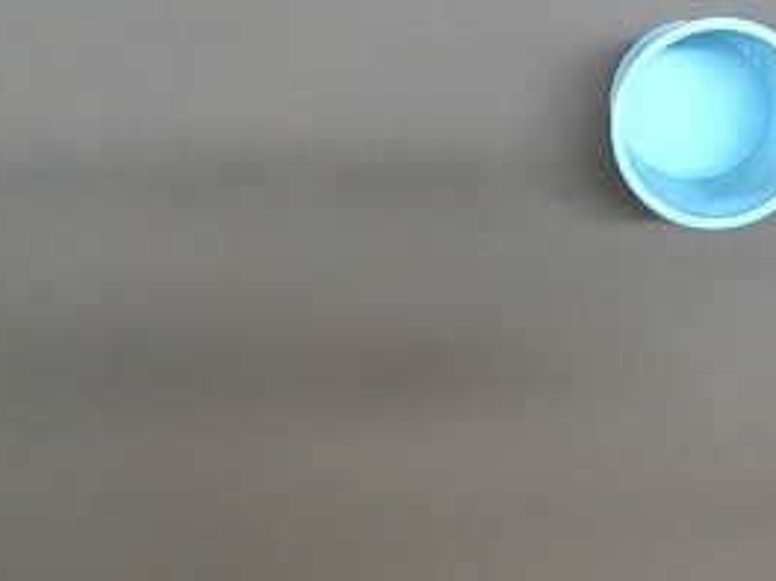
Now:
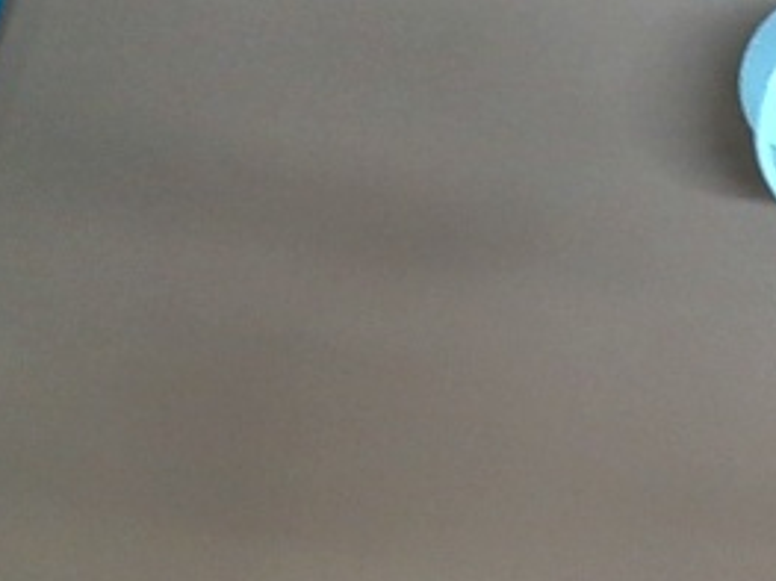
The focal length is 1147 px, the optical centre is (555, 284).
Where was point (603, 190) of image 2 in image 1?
[509, 235]
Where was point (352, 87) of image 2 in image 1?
[270, 180]
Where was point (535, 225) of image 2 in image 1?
[454, 277]
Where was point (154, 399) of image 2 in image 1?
[135, 500]
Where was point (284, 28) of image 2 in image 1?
[202, 138]
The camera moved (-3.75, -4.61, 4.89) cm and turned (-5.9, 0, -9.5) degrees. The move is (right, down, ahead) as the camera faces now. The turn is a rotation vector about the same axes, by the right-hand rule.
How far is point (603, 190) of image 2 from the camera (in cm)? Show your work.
Same point in image 1: (509, 235)
Lens distortion: small
Without the rotation = (509, 235) rotated by (5.9, 0, 9.5) degrees = (527, 109)
Parallax in y = 109 - 190 = -81 px
Pixels from centre = 109 - 284 = -175 px
Depth = (focal length * move down - pixels from centre * move ahead) / parallax = (1147 * (-4.61) - (-175) * 4.89) / (-81) = (-5287.67 - (-855.75)) / (-81) = -4431.92 / (-81) = 54.7 cm
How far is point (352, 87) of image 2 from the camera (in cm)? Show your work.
Same point in image 1: (270, 180)
Lens distortion: small
Without the rotation = (270, 180) rotated by (5.9, 0, 9.5) degrees = (296, 13)
Parallax in y = 13 - 87 = -74 px
Pixels from centre = 13 - 284 = -271 px
Depth = (focal length * move down - pixels from centre * move ahead) / parallax = (1147 * (-4.61) - (-271) * 4.89) / (-74) = (-5287.67 - (-1325.19)) / (-74) = -3962.48 / (-74) = 53.5 cm
